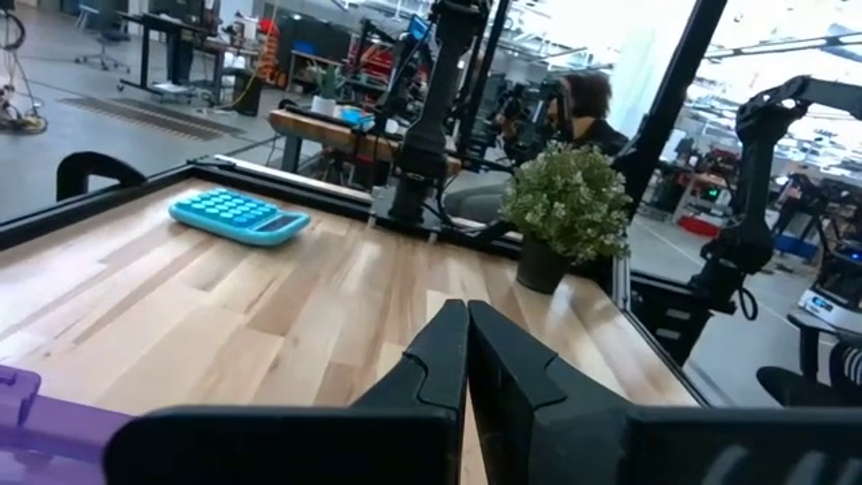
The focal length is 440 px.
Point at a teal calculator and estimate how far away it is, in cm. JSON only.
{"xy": [239, 217], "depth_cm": 56.0}
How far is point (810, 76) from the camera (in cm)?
70.5
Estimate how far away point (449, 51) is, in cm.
66.7
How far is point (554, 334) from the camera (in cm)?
55.0
